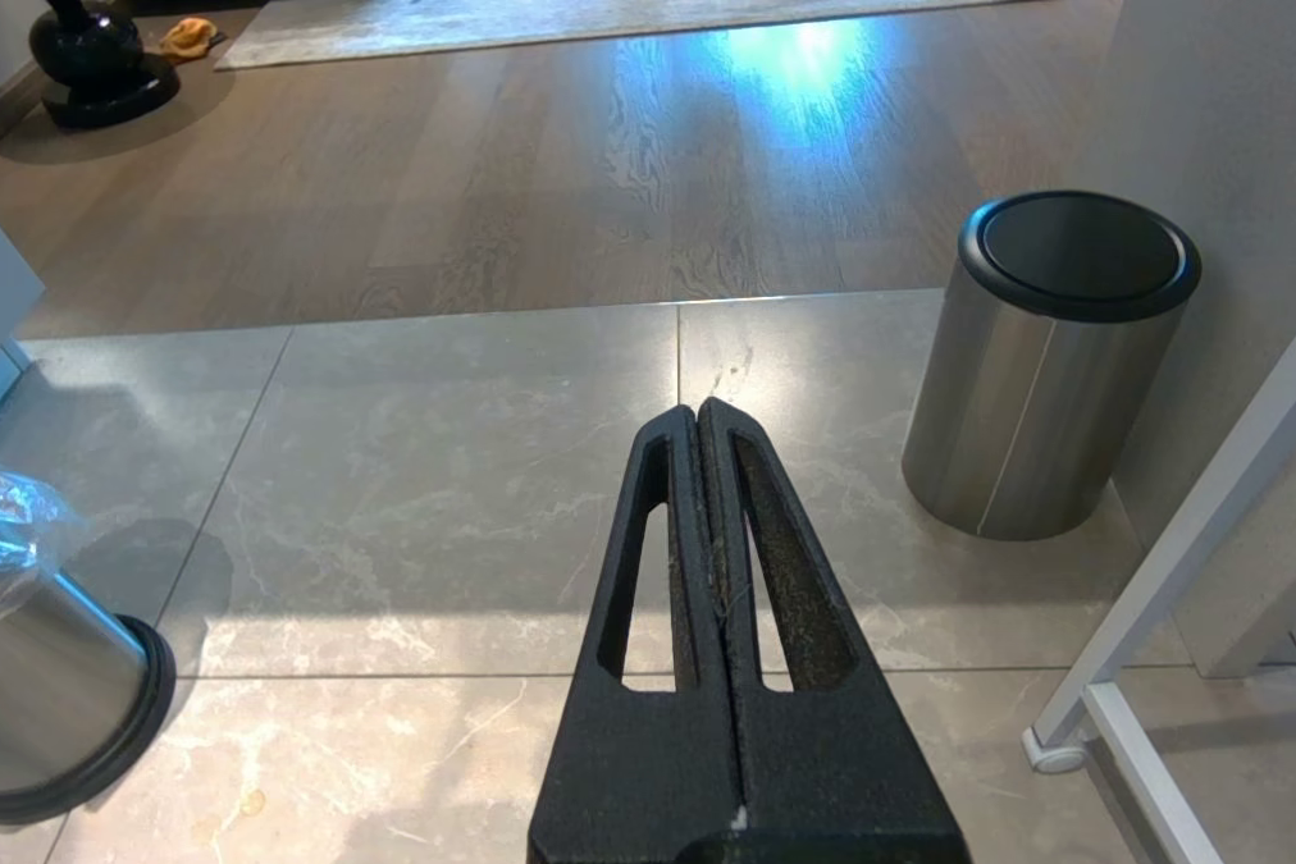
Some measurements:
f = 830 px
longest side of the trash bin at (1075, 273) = 35.6 centimeters
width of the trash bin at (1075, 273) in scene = 20.0 centimeters
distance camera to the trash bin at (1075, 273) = 72.1 centimeters
